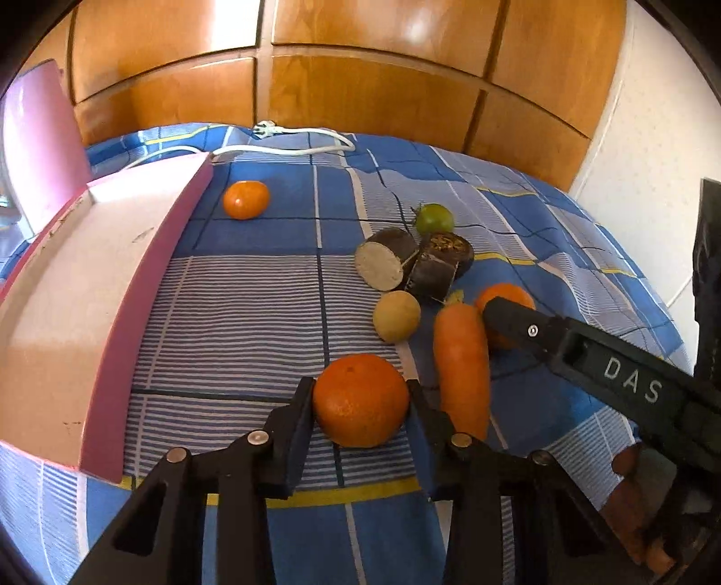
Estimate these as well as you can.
Q1. Less than 7 cm between the lens and the carrot near [462, 365]? (Y/N)
A1. N

Q2. closer one? the large orange near [361, 399] / the green fruit near [434, 217]
Tell me briefly.
A2. The large orange, by the look of it.

Q3. Tell me the distance from the viewpoint to the beige round fruit near [397, 315]. A rough figure will do. Answer in a sentence.
A3. The depth is 14 cm.

Q4. Tell me the distance between the camera and pixel [507, 238]. A rough figure will do. Tell me briefly.
A4. About 25 cm.

Q5. Work out how far pixel [326, 346] is from the camera's viewpoint. A rough figure will do. Answer in a sentence.
A5. It's 14 cm away.

